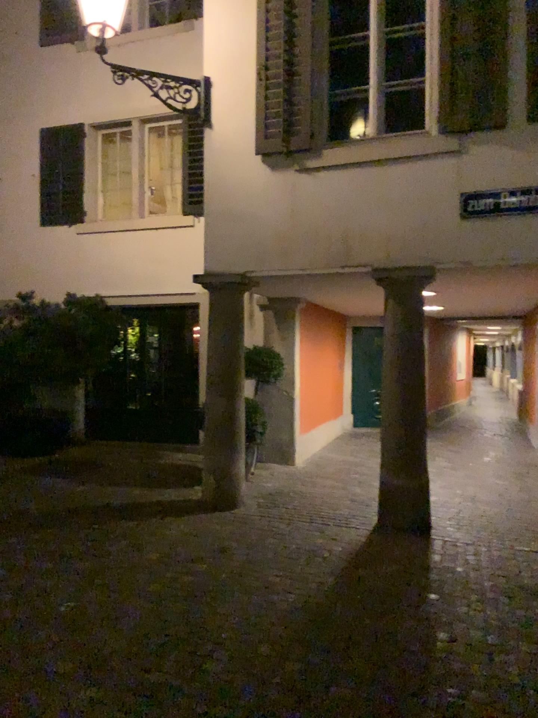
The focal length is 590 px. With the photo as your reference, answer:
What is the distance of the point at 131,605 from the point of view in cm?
344

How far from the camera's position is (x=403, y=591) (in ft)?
12.2

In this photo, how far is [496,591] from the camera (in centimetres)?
373

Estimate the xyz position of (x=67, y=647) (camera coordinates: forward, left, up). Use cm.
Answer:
(297, 101, -149)

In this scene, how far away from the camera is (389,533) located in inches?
186

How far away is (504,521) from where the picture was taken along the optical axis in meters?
4.93

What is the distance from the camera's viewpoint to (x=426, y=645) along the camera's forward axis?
121 inches

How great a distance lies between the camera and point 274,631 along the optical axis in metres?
3.18

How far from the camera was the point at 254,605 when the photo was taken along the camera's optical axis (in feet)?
11.4

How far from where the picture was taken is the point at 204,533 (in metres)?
4.74

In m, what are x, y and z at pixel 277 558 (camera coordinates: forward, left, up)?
(4.21, -0.07, -1.47)

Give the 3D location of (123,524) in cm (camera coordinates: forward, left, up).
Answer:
(487, 119, -143)

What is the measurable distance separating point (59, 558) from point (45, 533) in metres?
0.52

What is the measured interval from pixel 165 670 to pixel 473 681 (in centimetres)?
145
